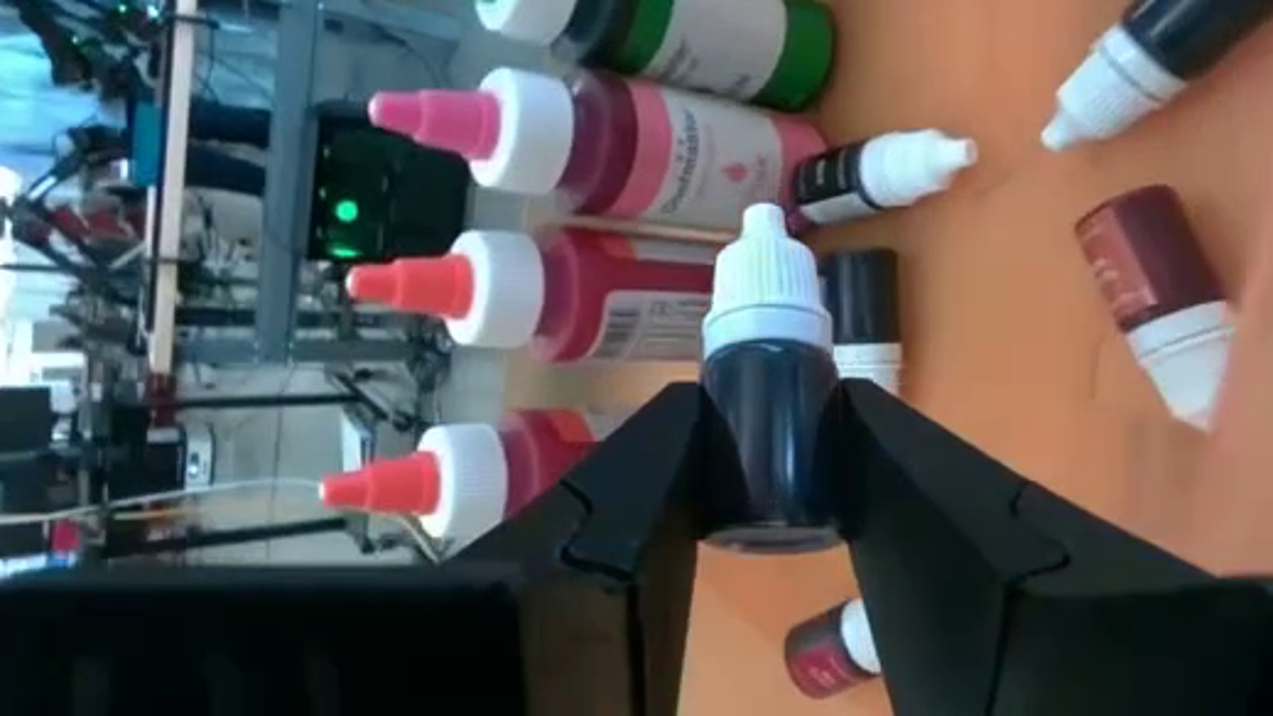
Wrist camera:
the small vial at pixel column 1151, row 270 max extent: 39 millimetres
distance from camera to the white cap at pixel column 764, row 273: 105 millimetres
